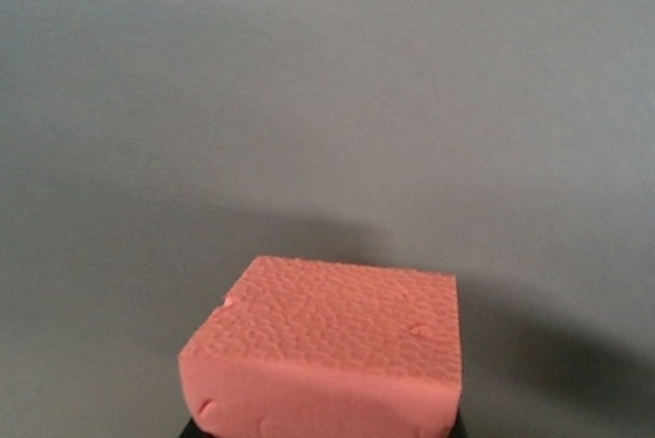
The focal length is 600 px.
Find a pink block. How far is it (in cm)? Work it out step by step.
Position in the image: (320, 378)
Opposite edges: (195, 418), (454, 418)
Size in pixels = 454 - 195 = 259 px
Actual size ≈ 5.8 cm
Depth = focal length × actual size / size in pixels = 600 × 5.8 / 259 = 13.4 cm
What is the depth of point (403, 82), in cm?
21.6
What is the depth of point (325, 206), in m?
0.23
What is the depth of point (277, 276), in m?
0.17
